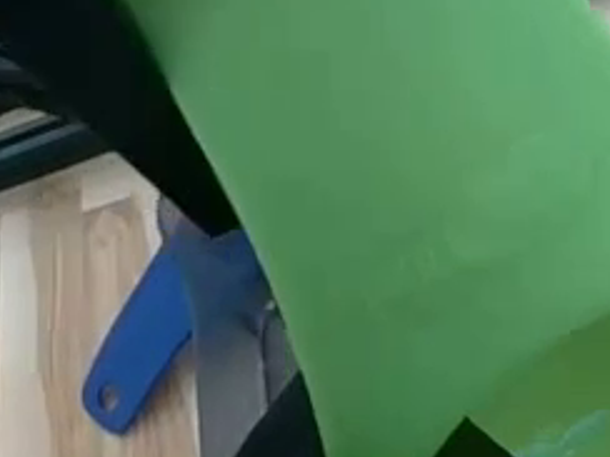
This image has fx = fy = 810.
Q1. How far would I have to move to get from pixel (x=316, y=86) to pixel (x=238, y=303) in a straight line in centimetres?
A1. 25.0 cm.

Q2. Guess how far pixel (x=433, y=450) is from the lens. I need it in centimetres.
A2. 7.7 cm.

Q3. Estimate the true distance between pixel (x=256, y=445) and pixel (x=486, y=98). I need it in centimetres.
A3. 3.9 cm.

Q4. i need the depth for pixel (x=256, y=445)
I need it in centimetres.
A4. 7.9 cm.

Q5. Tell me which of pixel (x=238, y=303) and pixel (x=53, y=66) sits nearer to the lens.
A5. Pixel (x=53, y=66).

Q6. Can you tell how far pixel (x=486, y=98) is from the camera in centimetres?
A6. 7.0 cm.

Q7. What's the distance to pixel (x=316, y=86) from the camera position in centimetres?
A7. 7.0 cm.

